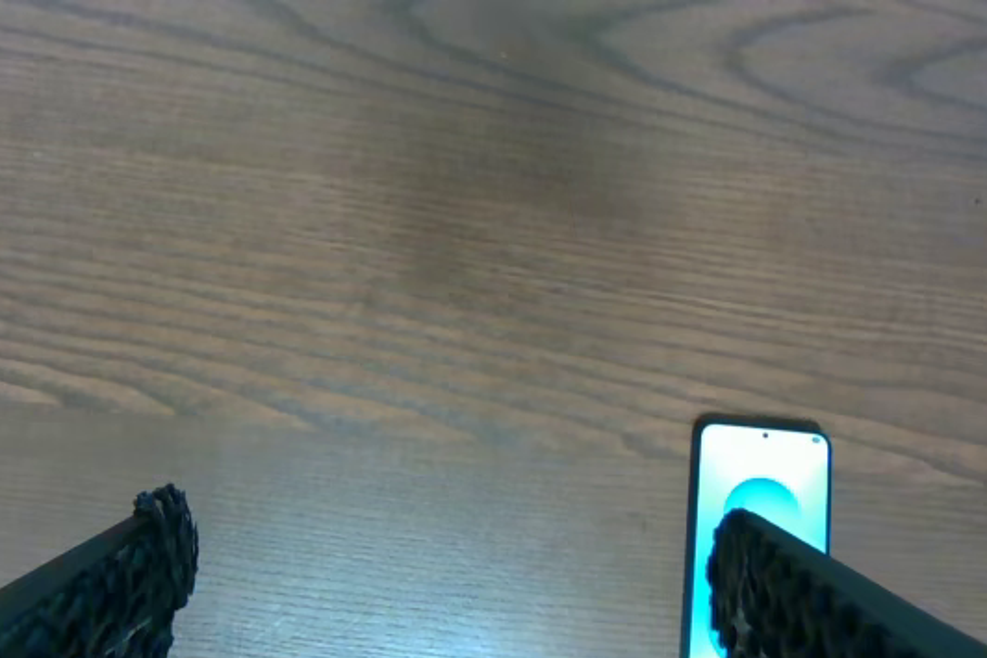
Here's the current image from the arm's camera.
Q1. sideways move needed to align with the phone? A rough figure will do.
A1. For the fingers to line up with the phone, the hand should shift 0.17 m to the right.

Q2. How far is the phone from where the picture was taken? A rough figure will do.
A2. The distance from the camera to the phone comes out to 0.32 m.

